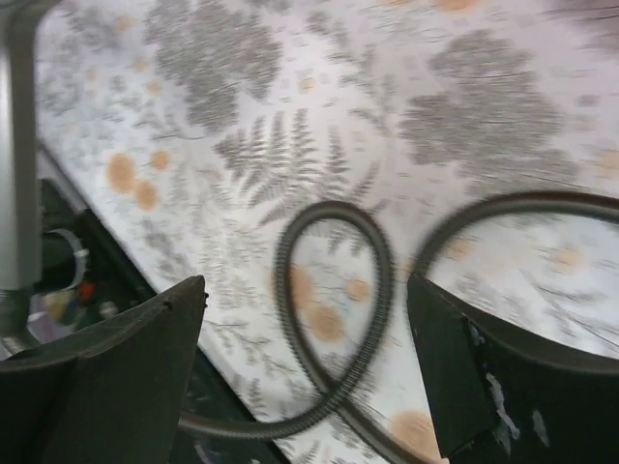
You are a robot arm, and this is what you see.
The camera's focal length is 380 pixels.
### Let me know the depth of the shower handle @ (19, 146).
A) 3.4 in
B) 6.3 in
B

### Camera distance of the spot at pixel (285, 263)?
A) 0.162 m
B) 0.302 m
B

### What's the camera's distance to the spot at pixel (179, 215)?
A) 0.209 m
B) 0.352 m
B

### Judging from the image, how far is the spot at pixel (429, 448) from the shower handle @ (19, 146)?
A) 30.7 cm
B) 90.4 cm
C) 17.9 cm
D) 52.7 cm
A

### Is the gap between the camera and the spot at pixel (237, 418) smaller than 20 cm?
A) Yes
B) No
B

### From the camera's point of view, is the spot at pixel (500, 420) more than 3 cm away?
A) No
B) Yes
B

